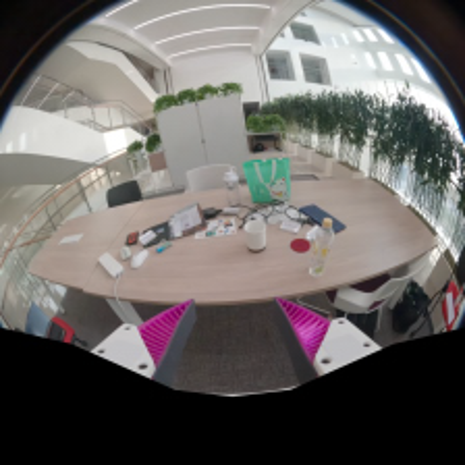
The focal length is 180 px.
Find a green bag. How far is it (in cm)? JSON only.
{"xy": [266, 181], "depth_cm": 101.1}
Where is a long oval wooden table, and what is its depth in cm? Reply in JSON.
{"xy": [125, 233], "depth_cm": 104.2}
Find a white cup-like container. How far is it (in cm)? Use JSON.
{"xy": [258, 235], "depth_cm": 70.7}
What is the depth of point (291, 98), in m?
3.835
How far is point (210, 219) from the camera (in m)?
1.029
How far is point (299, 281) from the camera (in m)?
0.595
